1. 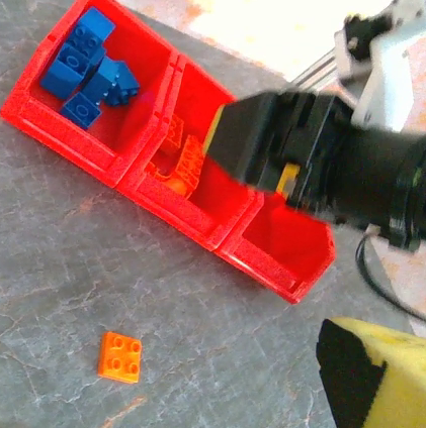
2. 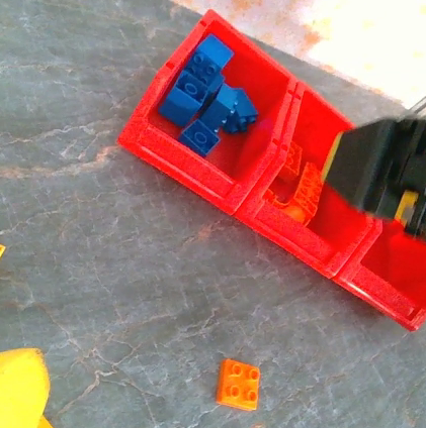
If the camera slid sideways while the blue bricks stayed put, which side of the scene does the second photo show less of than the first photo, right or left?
right
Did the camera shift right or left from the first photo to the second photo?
left
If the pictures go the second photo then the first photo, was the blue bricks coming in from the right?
yes
